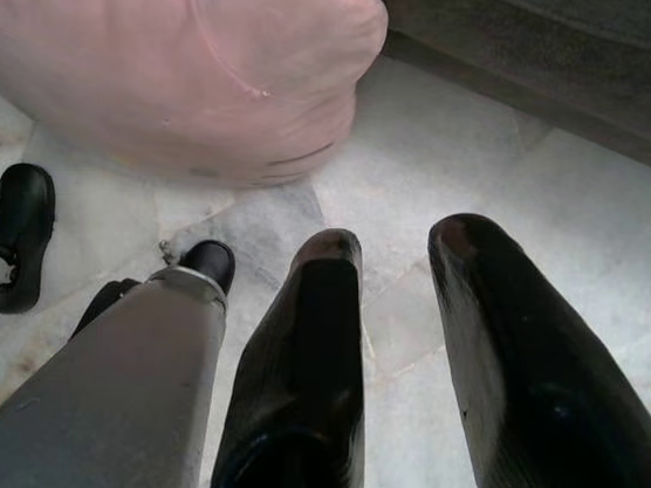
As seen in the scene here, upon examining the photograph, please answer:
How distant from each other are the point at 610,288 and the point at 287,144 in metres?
0.524

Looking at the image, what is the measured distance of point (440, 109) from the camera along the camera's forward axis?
622mm

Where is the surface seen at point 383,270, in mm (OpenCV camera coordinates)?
(79, 36, 648)

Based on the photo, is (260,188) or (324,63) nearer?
(324,63)

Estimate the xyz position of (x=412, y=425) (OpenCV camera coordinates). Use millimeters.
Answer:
(118, 244, 651)

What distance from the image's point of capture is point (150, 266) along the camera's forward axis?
24.62 inches

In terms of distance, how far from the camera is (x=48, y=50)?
35.8 centimetres

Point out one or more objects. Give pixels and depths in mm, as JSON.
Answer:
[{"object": "pillow", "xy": [170, 56], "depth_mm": 336}]

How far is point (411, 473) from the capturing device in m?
0.657

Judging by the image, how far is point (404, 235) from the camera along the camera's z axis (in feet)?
2.114

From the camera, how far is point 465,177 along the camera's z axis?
0.639 metres

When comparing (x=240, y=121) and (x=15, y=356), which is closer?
(x=240, y=121)

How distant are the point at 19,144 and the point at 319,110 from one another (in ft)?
1.416

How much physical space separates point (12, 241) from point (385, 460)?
0.552 meters

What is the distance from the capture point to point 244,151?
0.427m

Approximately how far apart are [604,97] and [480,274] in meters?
0.406

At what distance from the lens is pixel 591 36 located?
0.329 metres

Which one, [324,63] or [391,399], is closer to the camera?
[324,63]
